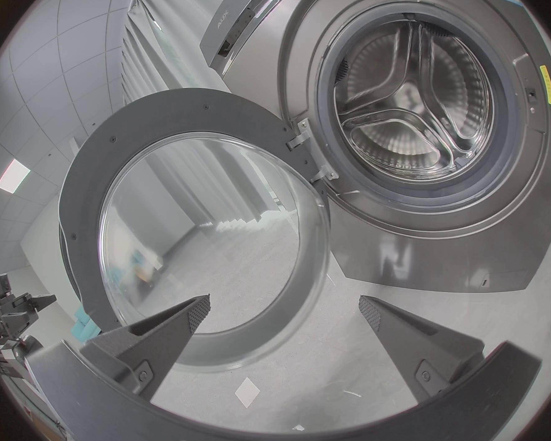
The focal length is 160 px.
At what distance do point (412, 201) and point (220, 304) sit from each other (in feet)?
3.350

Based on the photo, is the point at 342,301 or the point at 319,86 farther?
the point at 342,301

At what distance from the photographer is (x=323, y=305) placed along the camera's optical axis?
525 millimetres

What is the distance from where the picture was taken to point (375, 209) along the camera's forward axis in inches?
10.24

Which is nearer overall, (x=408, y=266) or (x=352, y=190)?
(x=352, y=190)

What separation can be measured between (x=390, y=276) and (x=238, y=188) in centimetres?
115.4

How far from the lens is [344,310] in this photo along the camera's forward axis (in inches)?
18.20

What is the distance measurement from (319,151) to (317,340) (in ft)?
1.734

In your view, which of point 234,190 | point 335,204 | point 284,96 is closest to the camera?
point 284,96

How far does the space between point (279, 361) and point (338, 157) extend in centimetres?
60.8

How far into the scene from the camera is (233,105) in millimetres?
206

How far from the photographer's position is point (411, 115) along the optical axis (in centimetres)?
30.7

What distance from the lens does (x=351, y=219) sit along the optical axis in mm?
310

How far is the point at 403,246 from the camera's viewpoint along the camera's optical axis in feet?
0.911

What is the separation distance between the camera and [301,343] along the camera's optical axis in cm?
45.0

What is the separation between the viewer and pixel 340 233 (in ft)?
1.285

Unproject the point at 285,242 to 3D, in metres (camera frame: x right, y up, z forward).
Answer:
(0.065, -0.142, 1.024)

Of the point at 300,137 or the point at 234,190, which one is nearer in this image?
the point at 300,137

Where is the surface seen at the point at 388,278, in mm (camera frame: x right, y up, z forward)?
(322, -168, 387)

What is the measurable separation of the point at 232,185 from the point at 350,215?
3.539 feet

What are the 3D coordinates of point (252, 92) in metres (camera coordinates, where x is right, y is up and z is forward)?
(-0.049, 0.256, 0.270)

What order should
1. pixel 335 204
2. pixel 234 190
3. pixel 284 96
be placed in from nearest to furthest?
pixel 284 96
pixel 335 204
pixel 234 190

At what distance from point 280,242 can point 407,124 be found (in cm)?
91.9
